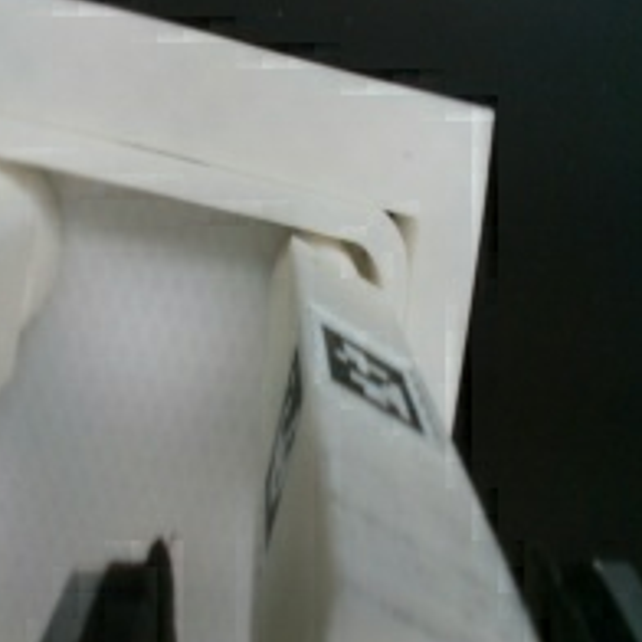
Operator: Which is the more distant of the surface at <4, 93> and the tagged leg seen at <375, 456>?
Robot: the surface at <4, 93>
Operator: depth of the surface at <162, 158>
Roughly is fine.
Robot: 15 cm
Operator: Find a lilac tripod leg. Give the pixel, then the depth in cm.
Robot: lilac tripod leg not found
